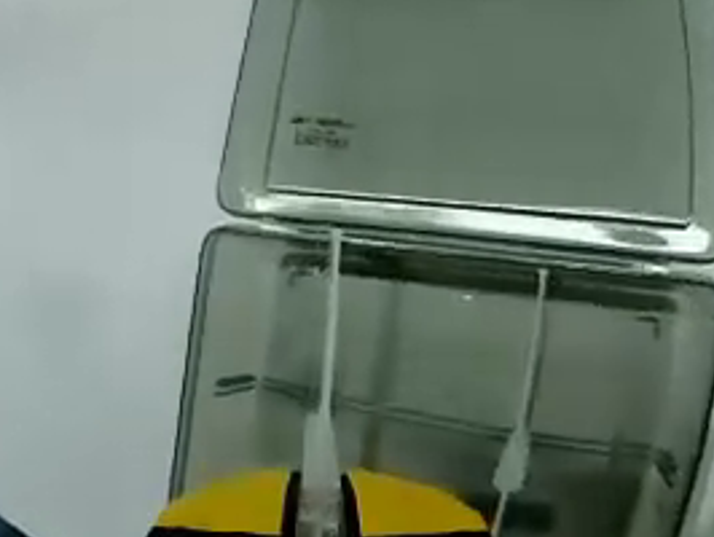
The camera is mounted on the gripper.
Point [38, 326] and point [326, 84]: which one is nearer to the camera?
point [326, 84]
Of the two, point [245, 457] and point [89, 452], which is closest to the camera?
point [245, 457]
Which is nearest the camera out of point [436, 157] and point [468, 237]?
point [468, 237]
